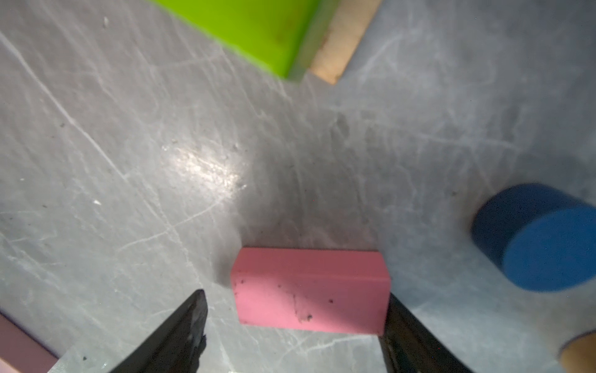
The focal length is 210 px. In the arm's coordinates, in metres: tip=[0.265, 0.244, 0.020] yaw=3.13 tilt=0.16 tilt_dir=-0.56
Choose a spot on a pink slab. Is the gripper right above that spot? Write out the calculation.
Pink slab: at (309, 291)
Going straight down, the gripper lands at: (289, 300)
Gap right in the image: about 0.010 m
Gap up in the image: about 0.015 m
Image right, in the arm's axes = (cos(yaw), sin(yaw)) = (cos(3.13), sin(3.13)) = (-1.000, 0.012)
Image up, in the arm's axes = (-sin(yaw), cos(yaw)) = (-0.012, -1.000)
Move = gap right * image right + gap up * image up = 0.010 * (-1.000, 0.012) + 0.015 * (-0.012, -1.000) = (-0.010, -0.015) m
Goal = tip + move = (0.265, 0.244) + (-0.010, -0.015) = (0.255, 0.229) m
Distance to move = sqrt((-0.010)^2 + (-0.015)^2) = 0.018 m
Lined up (within 0.02 m)? 0.018 < 0.02, so yes
